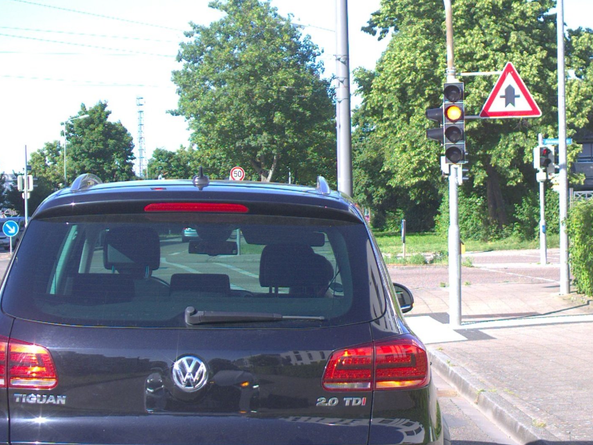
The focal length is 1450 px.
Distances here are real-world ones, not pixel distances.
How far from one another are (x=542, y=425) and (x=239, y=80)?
57632 mm

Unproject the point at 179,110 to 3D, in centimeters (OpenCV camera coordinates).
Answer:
(-564, -538, 6985)

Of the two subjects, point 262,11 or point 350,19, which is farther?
point 262,11

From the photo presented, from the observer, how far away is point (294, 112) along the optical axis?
66.8 meters

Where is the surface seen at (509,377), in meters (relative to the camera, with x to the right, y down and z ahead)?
(1.91, 1.38, 13.04)

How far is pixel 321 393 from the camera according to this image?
4691 millimetres

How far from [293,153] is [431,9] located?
63.8ft

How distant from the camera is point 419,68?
159 ft

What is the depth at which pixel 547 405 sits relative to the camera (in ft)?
36.4

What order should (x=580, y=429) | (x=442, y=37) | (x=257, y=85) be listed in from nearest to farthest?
(x=580, y=429)
(x=442, y=37)
(x=257, y=85)

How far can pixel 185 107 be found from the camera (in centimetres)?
6984

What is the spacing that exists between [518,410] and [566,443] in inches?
60.0

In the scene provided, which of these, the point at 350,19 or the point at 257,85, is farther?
the point at 257,85

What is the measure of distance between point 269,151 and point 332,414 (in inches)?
2564

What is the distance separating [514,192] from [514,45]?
523 cm

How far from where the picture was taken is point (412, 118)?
50555 mm

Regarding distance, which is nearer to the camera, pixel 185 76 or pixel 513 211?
pixel 513 211

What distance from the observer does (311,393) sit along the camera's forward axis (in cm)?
467

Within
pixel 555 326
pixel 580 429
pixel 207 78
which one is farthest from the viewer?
pixel 207 78

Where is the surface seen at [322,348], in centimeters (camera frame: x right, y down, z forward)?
(8, 40, 464)

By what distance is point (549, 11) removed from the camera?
4930 cm

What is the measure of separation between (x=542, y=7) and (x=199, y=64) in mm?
25950

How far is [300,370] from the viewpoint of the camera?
15.3 feet
